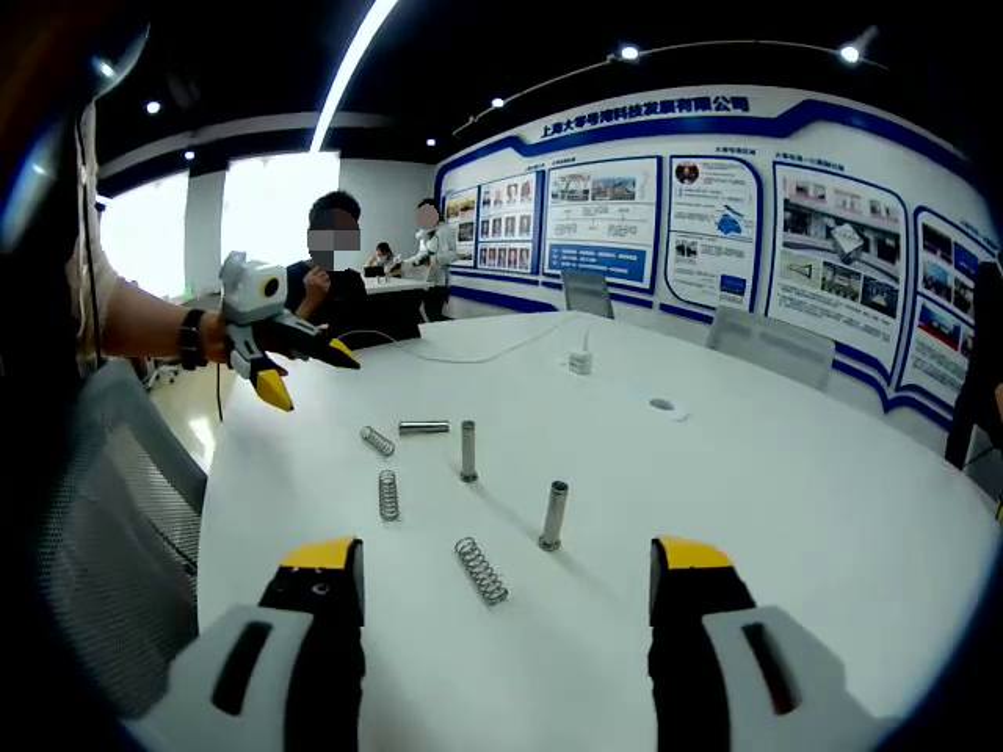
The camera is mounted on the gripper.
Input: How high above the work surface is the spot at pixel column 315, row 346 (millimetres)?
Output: ~100 millimetres
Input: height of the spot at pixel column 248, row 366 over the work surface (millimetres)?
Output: ~111 millimetres
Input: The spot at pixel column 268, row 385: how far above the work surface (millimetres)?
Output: ~96 millimetres
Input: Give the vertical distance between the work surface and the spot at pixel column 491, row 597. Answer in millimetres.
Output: ~0 millimetres
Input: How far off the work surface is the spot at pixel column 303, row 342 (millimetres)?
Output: ~106 millimetres
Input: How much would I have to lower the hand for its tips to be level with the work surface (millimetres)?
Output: ~87 millimetres
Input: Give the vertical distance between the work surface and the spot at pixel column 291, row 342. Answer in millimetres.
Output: ~107 millimetres
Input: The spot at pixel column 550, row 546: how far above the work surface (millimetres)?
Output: ~0 millimetres
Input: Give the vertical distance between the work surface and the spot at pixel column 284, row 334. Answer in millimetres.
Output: ~117 millimetres
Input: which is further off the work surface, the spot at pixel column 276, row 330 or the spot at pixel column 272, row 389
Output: the spot at pixel column 276, row 330
